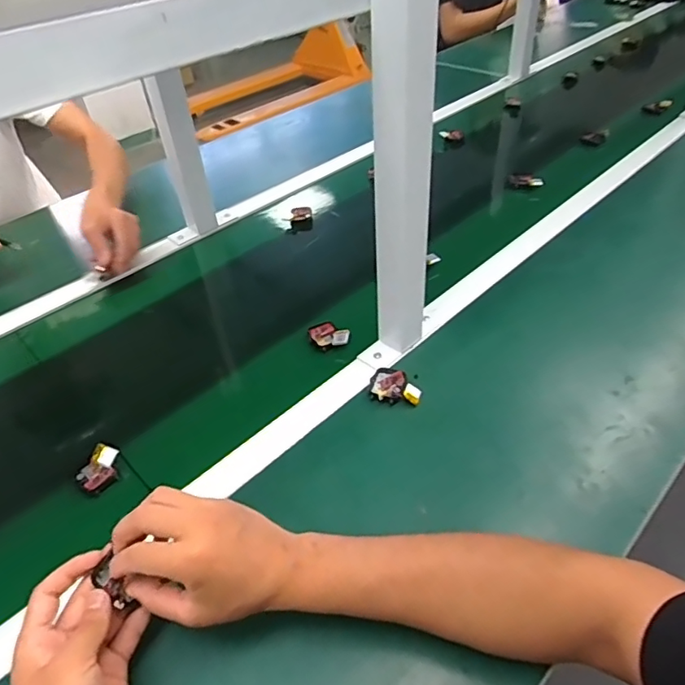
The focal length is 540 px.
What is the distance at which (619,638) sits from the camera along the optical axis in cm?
34.1

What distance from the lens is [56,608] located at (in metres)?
0.38

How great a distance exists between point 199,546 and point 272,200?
2.064 feet

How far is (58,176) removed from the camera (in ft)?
3.63

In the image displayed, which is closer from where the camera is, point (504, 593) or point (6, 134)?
point (504, 593)

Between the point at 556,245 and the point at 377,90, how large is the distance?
0.44 metres

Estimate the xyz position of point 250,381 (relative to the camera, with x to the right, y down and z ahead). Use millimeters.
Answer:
(-183, 79, 1072)

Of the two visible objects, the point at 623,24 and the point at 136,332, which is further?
the point at 623,24

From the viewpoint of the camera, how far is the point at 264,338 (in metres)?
1.03

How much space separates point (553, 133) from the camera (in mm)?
1406

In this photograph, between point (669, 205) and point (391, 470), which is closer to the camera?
point (391, 470)

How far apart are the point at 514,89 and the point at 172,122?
2.934 feet

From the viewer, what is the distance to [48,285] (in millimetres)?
1038

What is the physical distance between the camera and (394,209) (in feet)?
1.74

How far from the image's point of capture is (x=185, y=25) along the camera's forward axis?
338 mm

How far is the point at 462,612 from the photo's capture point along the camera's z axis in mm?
375

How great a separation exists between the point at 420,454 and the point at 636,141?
0.89 meters

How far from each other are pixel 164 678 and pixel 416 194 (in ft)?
1.51

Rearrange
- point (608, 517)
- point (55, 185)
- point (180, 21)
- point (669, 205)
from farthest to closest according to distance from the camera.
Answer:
point (55, 185), point (669, 205), point (608, 517), point (180, 21)

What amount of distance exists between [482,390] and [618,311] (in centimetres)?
22.8

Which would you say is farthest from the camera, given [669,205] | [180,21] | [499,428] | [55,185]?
[55,185]

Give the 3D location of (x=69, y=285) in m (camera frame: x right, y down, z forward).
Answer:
(-0.395, -0.082, 0.775)

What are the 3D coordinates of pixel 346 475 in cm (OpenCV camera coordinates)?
(0.4, 12.9, 51.8)
